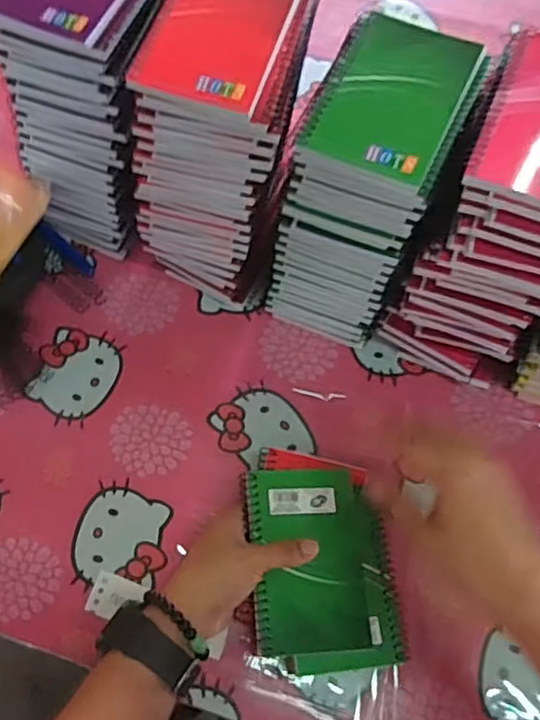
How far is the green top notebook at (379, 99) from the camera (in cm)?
39.8
